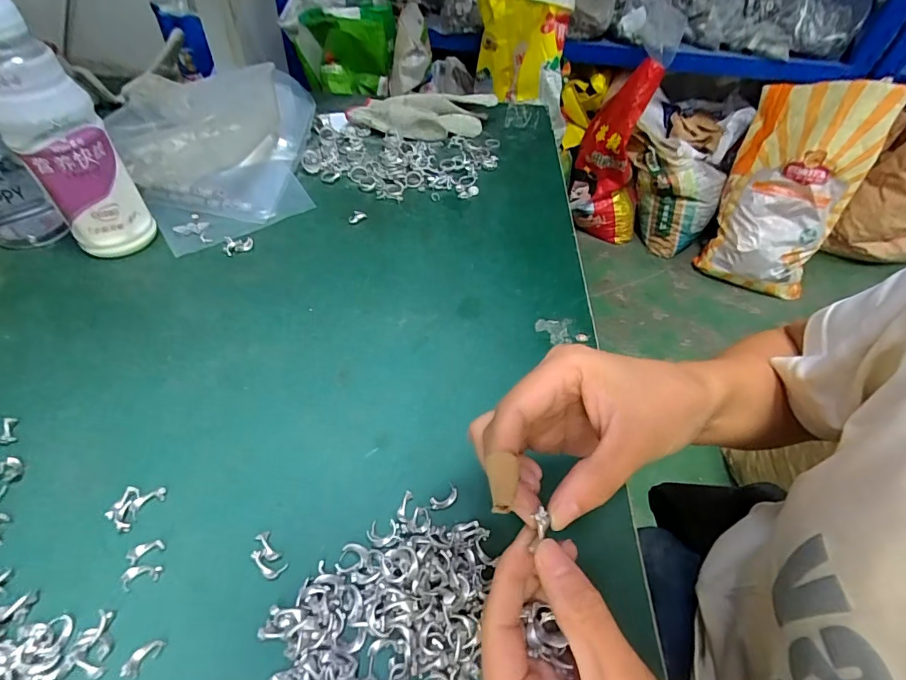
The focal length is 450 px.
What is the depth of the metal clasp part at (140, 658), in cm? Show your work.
Edge pixels: (159, 640), (122, 678)
Real span ≈ 2.7 cm
Apparent span = √((159 - 122)² + (678 - 640)²) = 53 px
Depth = focal length · real span / apparent span = 450 · 2.7 / 53 = 22.9 cm
